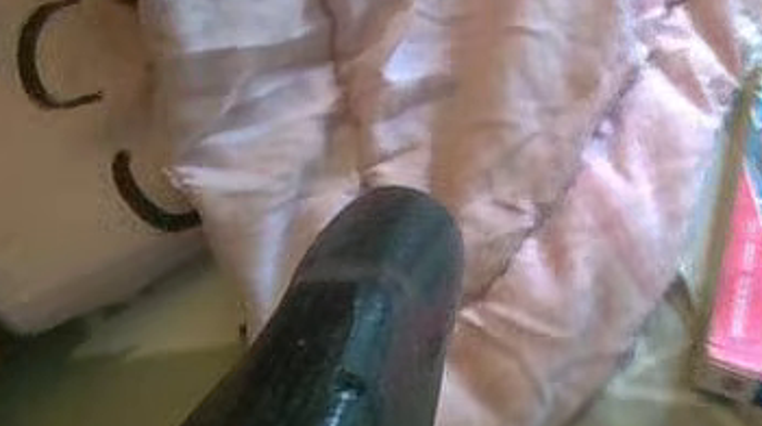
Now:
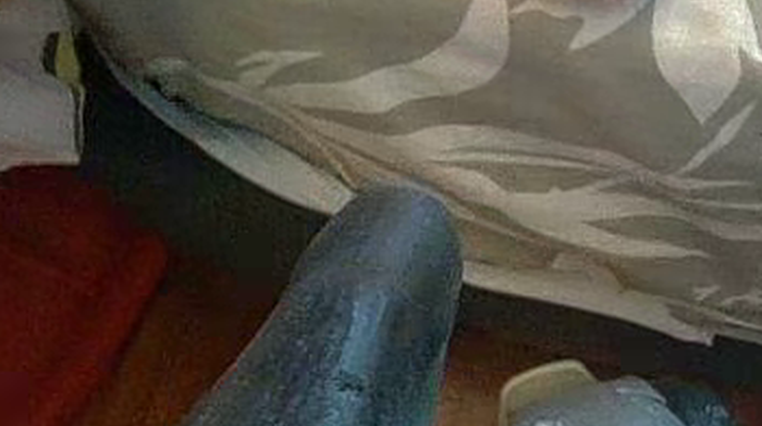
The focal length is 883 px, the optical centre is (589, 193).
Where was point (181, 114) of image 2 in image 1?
out of view
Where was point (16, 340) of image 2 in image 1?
out of view
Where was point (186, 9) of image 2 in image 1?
out of view
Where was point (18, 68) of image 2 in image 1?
out of view
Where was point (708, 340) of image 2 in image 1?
out of view
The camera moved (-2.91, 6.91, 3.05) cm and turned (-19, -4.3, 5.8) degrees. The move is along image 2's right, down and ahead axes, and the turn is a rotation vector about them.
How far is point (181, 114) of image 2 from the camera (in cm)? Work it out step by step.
Match in image 1: out of view, so can't triangulate
Estimated depth: about 36.7 cm
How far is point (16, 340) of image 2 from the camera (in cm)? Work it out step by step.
Match in image 1: out of view, so can't triangulate
Estimated depth: about 51.6 cm
